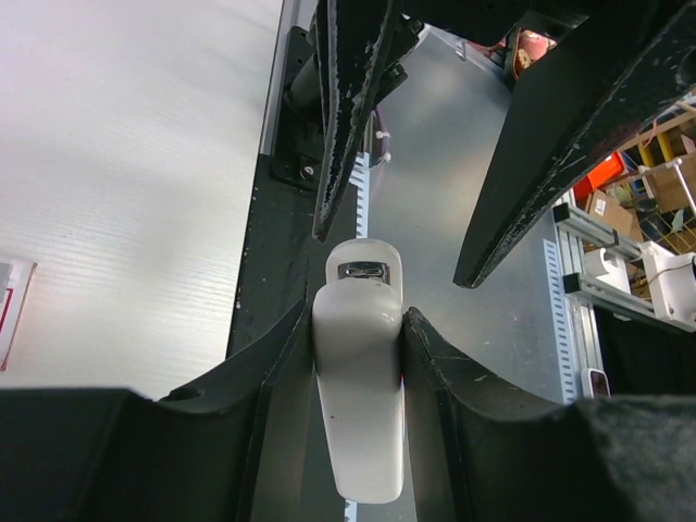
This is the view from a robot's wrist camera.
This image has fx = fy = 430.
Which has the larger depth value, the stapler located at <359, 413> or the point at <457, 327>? The point at <457, 327> lies farther out.
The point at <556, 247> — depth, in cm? Roughly 69.0 centimetres.
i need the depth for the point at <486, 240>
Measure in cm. The depth is 12.5 centimetres.
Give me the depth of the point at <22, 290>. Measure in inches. Roughly 10.2 inches from the viewpoint.
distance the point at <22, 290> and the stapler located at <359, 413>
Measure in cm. About 24.2 centimetres apart.
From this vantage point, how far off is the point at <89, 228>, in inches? Estimated at 11.9 inches.
